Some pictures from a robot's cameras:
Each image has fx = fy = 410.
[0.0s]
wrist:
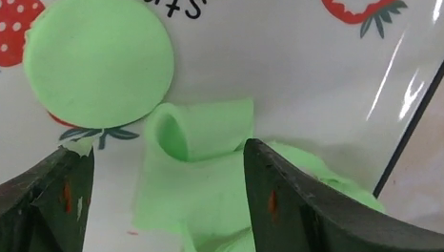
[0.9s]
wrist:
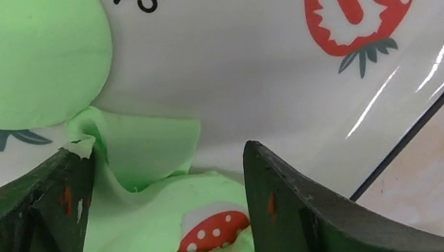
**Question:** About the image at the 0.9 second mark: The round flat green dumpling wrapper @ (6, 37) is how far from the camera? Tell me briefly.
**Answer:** It's roughly 124 millimeters from the lens.

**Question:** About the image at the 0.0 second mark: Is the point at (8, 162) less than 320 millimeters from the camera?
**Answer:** Yes.

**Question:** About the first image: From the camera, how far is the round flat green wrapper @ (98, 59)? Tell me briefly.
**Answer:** Estimated at 177 millimeters.

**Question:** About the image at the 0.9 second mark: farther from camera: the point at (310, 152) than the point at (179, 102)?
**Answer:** Yes.

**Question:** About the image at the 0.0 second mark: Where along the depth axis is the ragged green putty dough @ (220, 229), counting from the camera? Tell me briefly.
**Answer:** I'd estimate 220 millimeters.

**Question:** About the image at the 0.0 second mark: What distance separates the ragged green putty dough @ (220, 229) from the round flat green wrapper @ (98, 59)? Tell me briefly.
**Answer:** About 107 millimeters.

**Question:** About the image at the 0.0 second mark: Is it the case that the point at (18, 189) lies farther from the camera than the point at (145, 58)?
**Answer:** No.

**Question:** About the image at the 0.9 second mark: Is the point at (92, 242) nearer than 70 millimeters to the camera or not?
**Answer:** No.

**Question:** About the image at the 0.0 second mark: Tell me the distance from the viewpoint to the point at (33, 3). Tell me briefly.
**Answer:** Depth: 165 millimeters.

